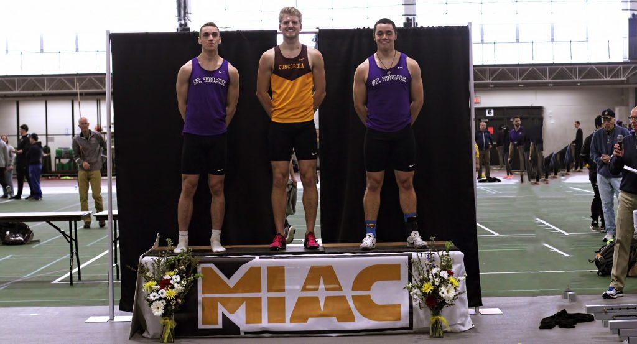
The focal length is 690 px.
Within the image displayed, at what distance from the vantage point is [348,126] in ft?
21.0

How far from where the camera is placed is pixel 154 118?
631 centimetres

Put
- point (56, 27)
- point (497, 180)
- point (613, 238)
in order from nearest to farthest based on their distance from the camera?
point (613, 238) < point (497, 180) < point (56, 27)

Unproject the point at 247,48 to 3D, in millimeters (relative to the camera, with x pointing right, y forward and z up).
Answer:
(-649, 6309, 1131)

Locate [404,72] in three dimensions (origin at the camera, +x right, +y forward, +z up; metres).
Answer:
(0.76, 6.03, 0.87)

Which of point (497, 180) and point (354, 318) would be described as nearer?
point (354, 318)

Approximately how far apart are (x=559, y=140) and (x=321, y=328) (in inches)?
1161

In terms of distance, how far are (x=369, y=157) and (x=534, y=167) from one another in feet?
57.0

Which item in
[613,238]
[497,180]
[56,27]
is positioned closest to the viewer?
[613,238]

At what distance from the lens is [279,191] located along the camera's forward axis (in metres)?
6.16

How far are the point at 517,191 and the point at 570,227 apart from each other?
7616 mm

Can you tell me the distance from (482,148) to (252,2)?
9241mm

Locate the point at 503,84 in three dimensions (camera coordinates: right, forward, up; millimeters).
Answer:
(8576, 31828, 4036)

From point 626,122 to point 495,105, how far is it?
19.4 ft

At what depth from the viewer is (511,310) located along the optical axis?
6340mm

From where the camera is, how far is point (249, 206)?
6.41m

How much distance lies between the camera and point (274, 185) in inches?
243

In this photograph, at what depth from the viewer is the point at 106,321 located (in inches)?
244

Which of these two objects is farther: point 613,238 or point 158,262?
point 613,238

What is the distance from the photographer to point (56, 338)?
565cm

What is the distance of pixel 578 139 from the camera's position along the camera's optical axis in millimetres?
23562

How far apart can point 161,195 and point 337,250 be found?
1733 millimetres
